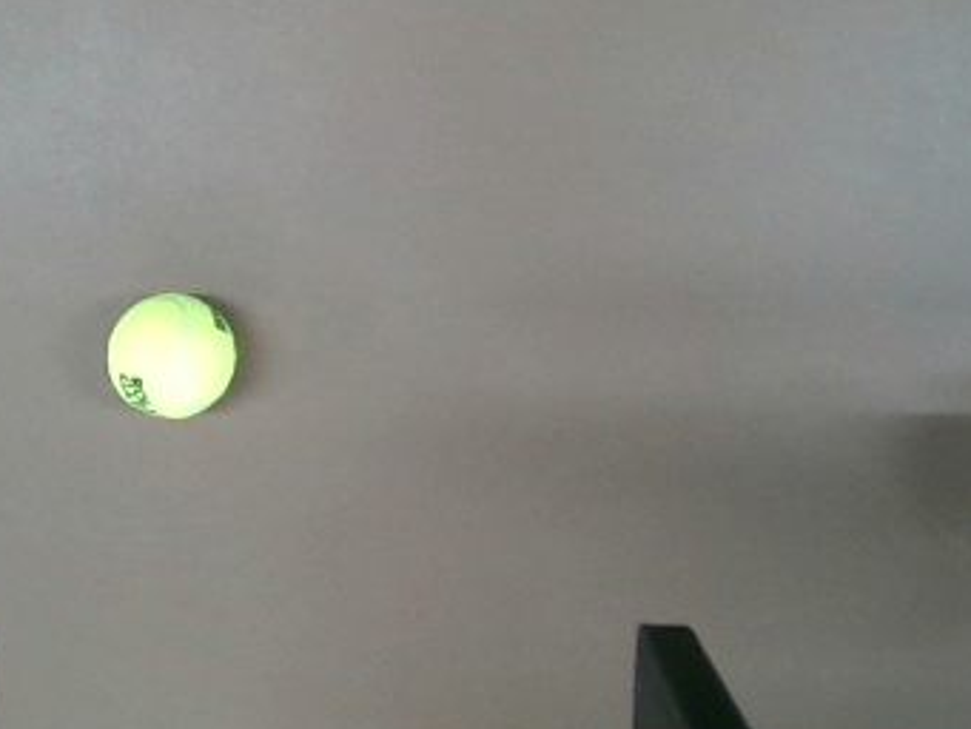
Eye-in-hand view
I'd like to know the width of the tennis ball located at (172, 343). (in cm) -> roughly 6.6 centimeters
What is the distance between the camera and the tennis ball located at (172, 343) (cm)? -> roughly 58.2 centimeters
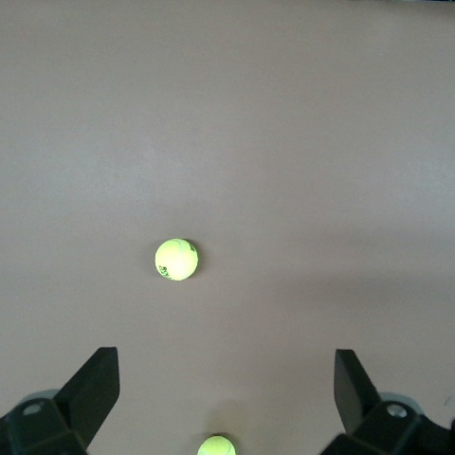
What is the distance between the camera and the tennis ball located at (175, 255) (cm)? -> roughly 58.1 centimeters
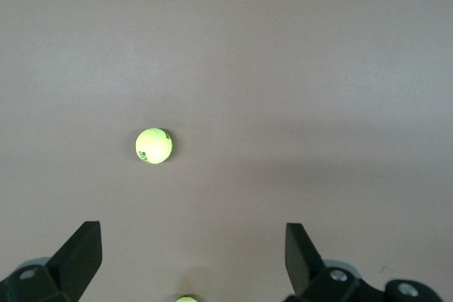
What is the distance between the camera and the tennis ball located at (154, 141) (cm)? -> roughly 58.2 centimeters
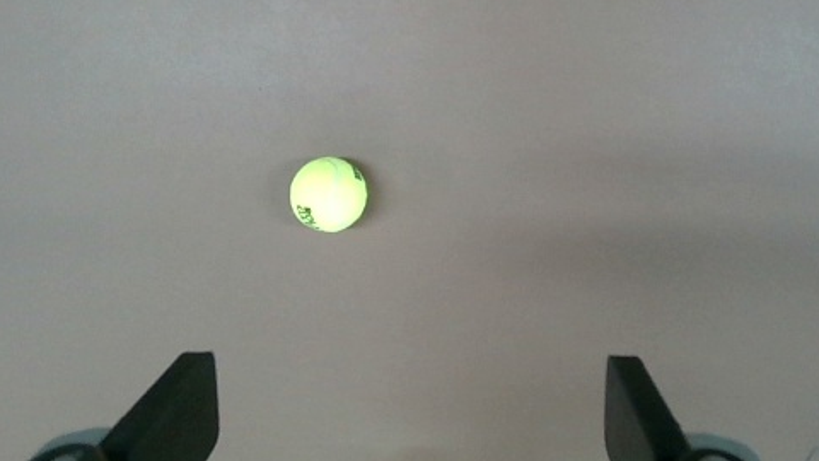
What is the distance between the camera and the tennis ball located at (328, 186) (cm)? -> roughly 58.3 centimeters
